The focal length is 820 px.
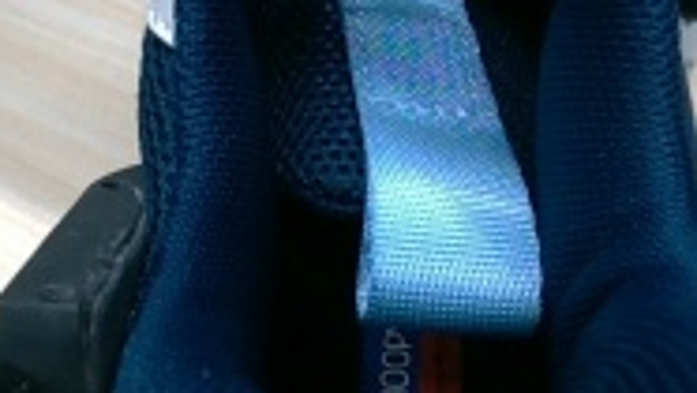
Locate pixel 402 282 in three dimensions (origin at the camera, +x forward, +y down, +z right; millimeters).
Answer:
(76, 8, 5)

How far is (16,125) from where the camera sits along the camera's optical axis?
0.821ft

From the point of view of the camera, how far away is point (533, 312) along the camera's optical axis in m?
0.08

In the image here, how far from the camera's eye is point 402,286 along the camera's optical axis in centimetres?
7.6

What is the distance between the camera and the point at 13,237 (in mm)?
227

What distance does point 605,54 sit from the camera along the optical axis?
0.251ft

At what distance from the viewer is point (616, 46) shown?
76 mm

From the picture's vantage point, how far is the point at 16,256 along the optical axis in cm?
22.3

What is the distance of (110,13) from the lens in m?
0.28

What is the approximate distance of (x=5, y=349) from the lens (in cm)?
6.9

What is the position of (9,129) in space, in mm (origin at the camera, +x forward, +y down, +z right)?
(250, -21, -105)
